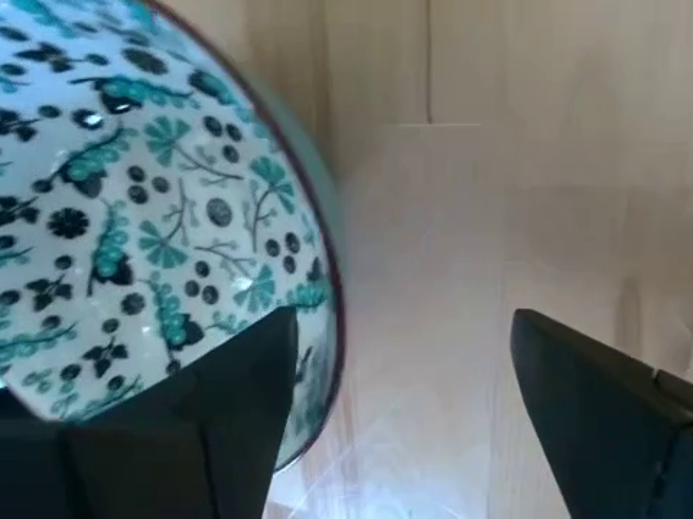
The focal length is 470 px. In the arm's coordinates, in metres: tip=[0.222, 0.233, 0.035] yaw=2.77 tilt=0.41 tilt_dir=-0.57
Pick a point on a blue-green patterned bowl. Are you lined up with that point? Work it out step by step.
Blue-green patterned bowl: at (171, 173)
Spot straight below the gripper: (424, 313)
Error right in the image: about -0.072 m
Error up in the image: about 0.034 m
Image right, in the arm's axes = (cos(yaw), sin(yaw)) = (cos(2.77), sin(2.77)) = (-0.932, 0.363)
Image up, in the arm's axes = (-sin(yaw), cos(yaw)) = (-0.363, -0.932)
Move = error right * image right + error up * image up = -0.072 * (-0.932, 0.363) + 0.034 * (-0.363, -0.932) = (0.055, -0.058) m
Target = tip + move = (0.222, 0.233) + (0.055, -0.058) = (0.277, 0.175) m
Length of the move = sqrt(0.055^2 + (-0.058)^2) = 0.080 m
Lined up (within 0.02 m)? 0.080 >= 0.02, so no
